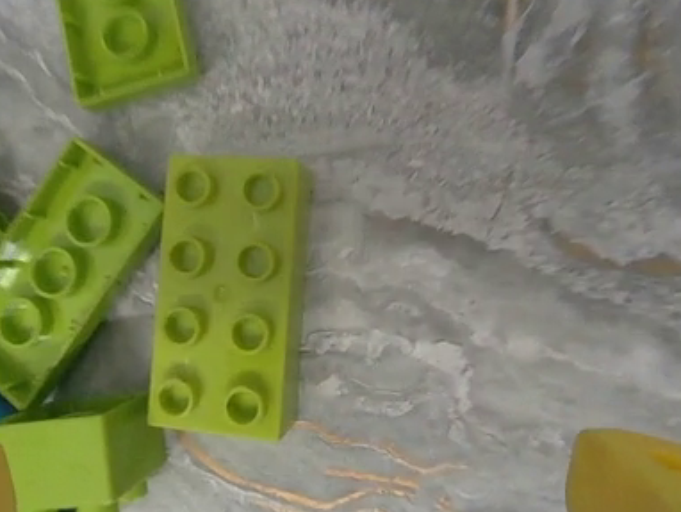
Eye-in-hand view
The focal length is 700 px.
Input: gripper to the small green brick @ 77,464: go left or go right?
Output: Left.
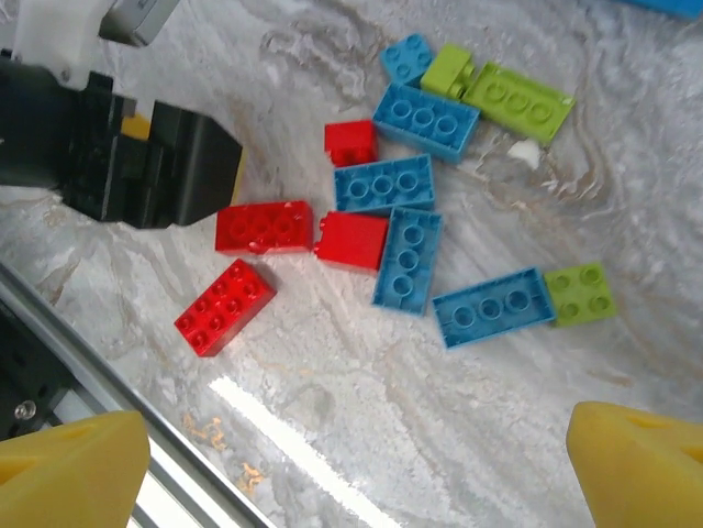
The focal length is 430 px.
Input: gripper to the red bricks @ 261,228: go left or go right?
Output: Left.
